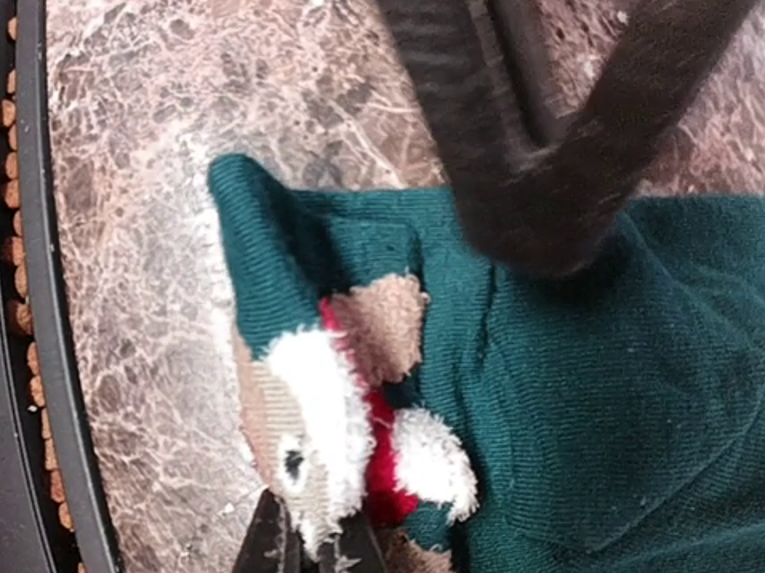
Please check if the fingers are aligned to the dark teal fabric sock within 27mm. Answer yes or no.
No
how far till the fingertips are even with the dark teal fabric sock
7mm
